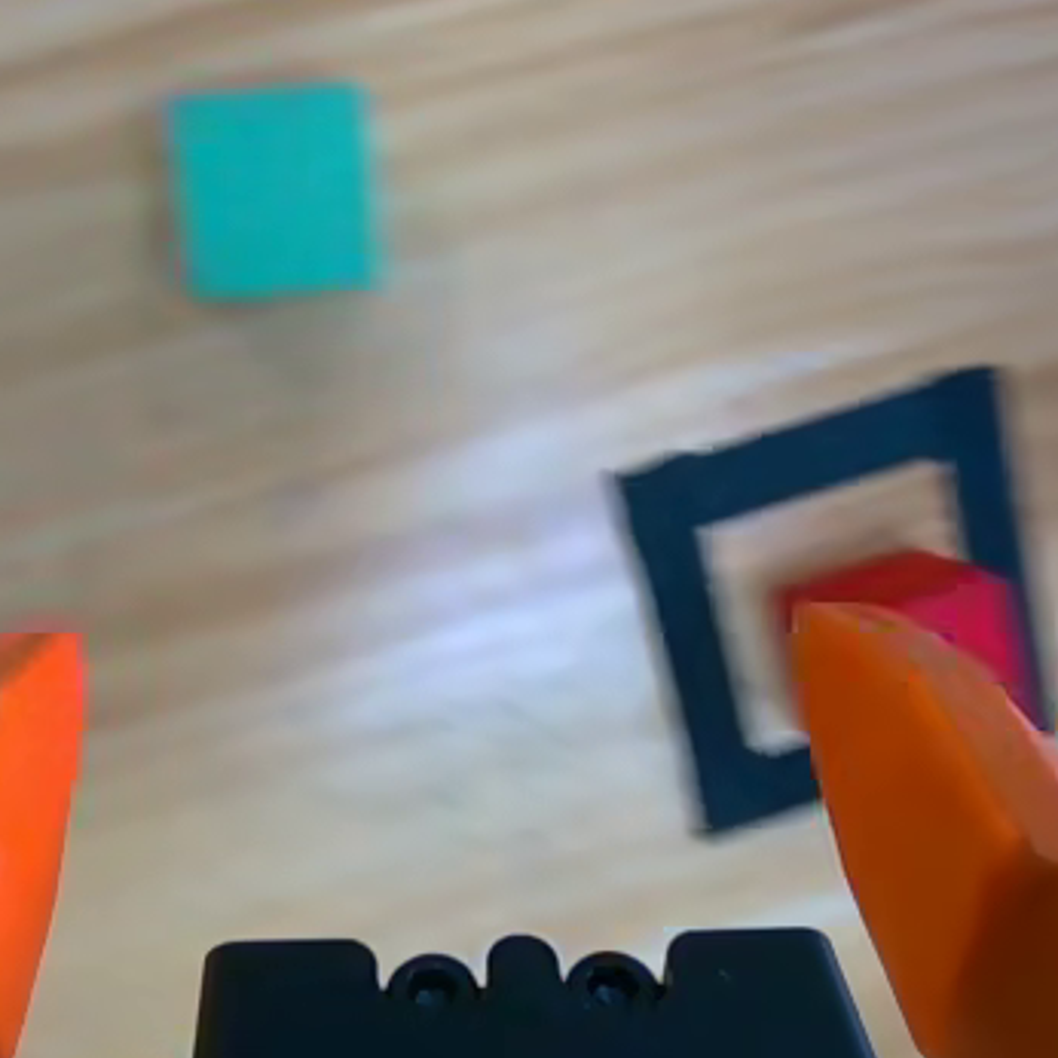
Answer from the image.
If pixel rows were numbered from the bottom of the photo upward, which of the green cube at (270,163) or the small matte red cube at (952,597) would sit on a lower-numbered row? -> the small matte red cube
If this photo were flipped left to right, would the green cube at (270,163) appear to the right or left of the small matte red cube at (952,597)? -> right
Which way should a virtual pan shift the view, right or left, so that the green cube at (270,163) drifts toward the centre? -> left
